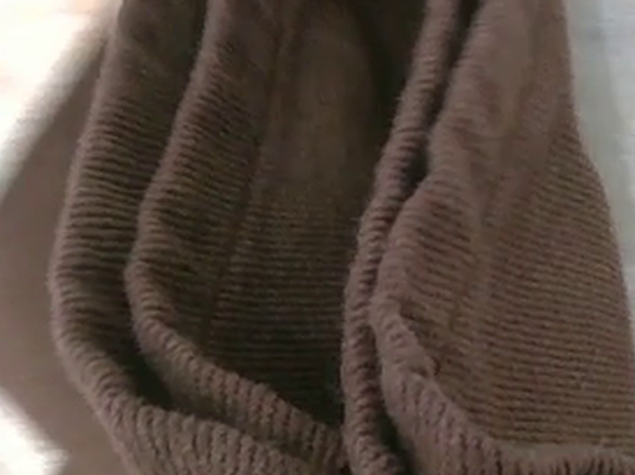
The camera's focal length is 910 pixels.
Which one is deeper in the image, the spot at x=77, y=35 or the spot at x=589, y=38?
the spot at x=77, y=35

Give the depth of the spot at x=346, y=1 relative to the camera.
172mm

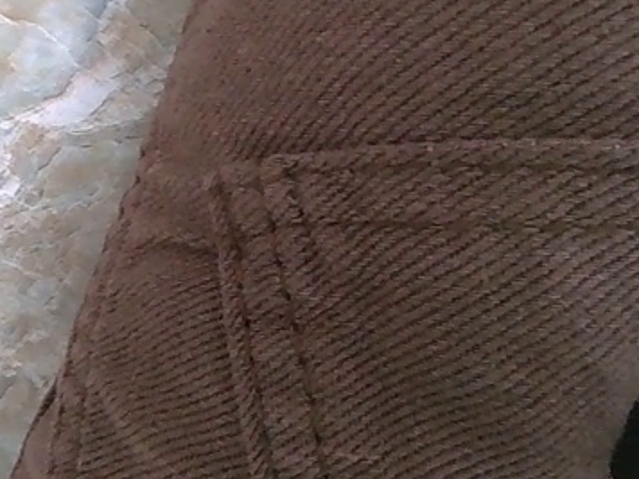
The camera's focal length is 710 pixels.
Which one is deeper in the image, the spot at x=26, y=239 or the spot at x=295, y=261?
the spot at x=26, y=239

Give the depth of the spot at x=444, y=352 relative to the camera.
88mm

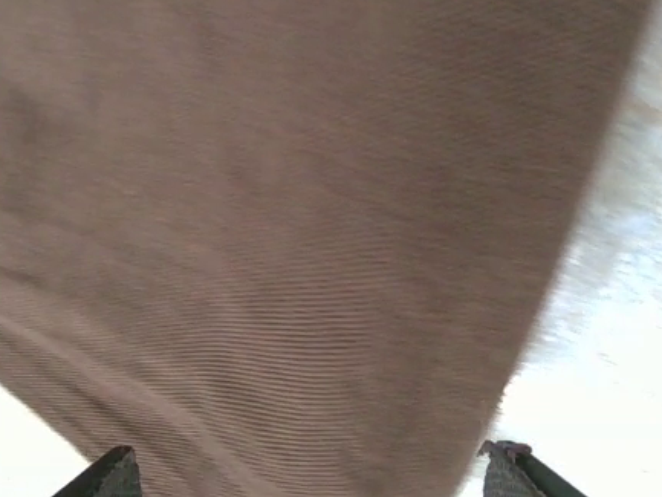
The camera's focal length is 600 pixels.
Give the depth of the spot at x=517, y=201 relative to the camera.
110mm

